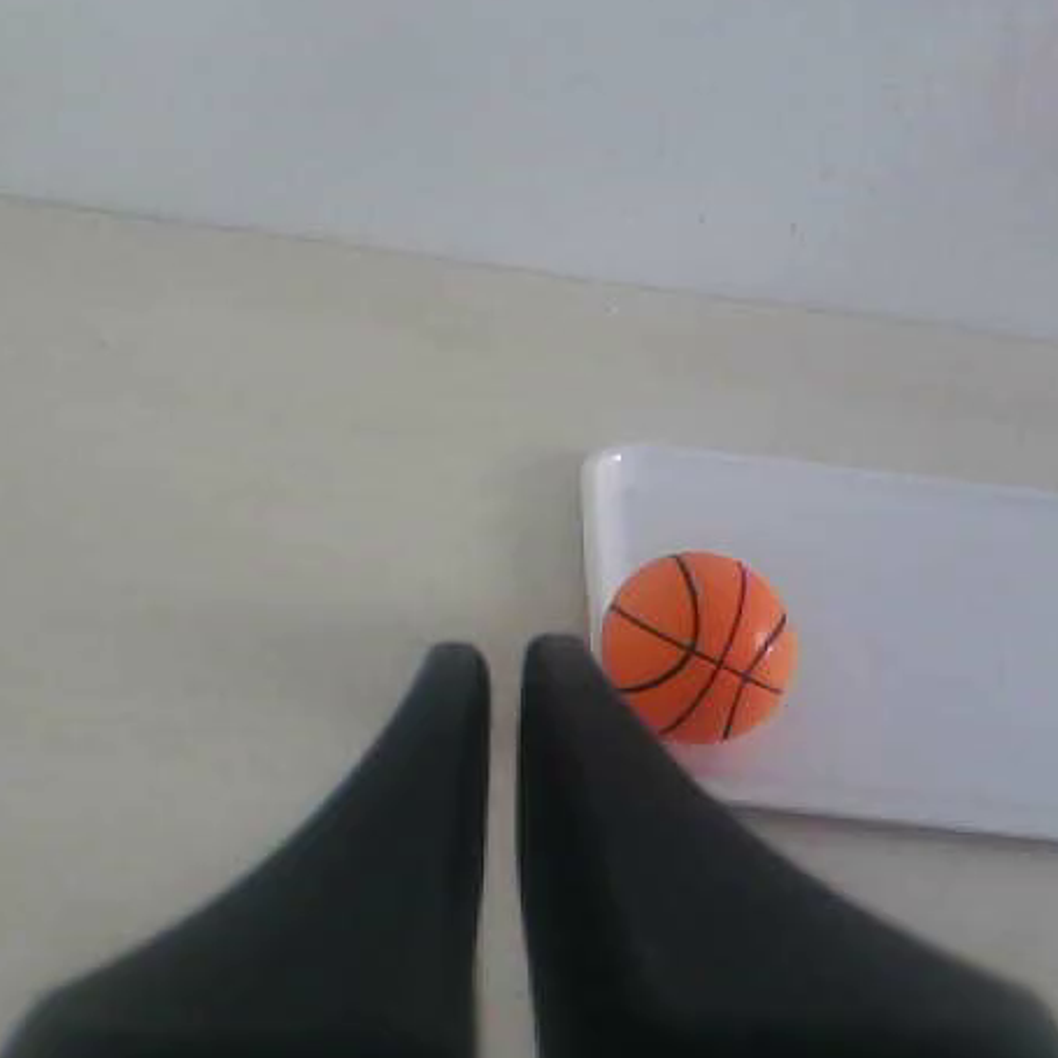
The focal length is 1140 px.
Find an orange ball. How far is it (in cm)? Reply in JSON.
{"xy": [696, 645], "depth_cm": 34.1}
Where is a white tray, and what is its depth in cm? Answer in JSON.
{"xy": [973, 640], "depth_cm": 44.0}
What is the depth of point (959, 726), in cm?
39.9
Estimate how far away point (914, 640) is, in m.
0.44
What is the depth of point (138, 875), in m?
0.31
